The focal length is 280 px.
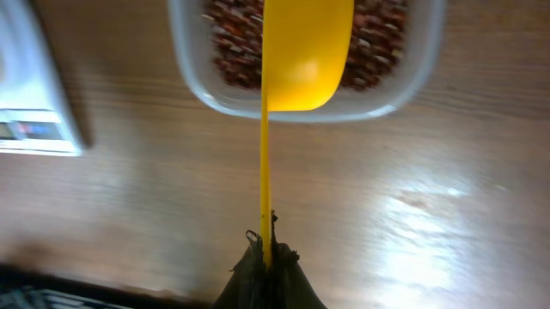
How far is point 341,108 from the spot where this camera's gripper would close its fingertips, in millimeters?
117

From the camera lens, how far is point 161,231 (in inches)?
14.79

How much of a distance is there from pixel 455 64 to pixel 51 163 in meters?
0.478

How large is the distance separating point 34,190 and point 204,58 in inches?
15.02

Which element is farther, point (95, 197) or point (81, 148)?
point (95, 197)

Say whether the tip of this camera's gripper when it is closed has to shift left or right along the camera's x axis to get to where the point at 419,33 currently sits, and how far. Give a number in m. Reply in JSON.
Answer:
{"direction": "right", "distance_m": 0.085}

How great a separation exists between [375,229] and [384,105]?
16.9 centimetres

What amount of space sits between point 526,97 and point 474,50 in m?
0.056

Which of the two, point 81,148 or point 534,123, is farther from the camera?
point 81,148

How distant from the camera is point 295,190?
0.984 feet

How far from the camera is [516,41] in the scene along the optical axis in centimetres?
20.4

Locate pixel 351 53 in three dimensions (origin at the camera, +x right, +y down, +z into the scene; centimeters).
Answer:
(5.5, -7.1, 19.5)

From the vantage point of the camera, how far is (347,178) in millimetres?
280

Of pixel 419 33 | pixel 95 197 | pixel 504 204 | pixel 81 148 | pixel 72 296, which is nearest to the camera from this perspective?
pixel 419 33

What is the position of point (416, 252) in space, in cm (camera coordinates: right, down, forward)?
(15.4, 10.5, 29.6)

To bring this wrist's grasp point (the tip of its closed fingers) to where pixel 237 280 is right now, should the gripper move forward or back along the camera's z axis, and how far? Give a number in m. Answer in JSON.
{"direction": "back", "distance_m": 0.028}

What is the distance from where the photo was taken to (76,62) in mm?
299

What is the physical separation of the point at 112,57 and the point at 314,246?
0.301m

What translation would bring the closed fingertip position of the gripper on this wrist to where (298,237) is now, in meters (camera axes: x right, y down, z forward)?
(0.030, 0.062, 0.230)

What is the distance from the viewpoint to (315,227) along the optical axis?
313mm

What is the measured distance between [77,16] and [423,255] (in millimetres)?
434

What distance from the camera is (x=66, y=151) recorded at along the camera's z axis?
0.336m

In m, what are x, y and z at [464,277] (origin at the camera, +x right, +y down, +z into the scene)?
(0.205, 0.132, 0.295)

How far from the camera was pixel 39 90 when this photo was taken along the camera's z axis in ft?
0.979

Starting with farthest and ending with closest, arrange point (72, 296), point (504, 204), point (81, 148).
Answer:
point (72, 296)
point (81, 148)
point (504, 204)

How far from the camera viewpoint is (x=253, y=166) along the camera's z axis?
11.82 inches

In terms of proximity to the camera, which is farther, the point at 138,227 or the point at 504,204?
the point at 138,227
